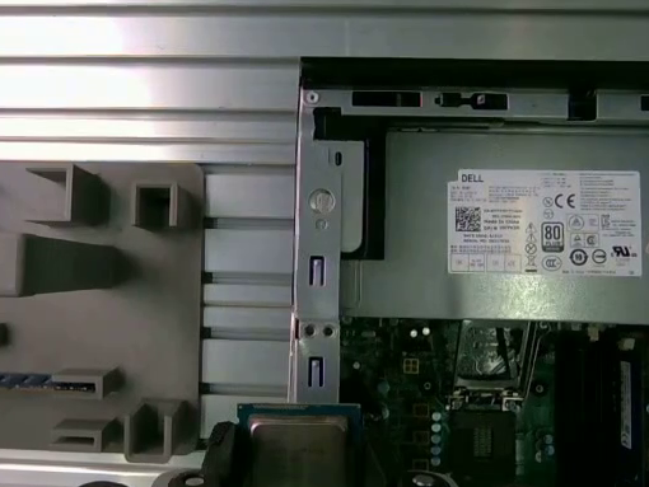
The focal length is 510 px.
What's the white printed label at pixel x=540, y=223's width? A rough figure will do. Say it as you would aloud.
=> Forty-two millimetres
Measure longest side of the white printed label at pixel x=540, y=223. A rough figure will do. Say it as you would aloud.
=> Seventy-seven millimetres
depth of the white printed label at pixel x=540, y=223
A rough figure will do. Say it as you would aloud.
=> Two hundred two millimetres
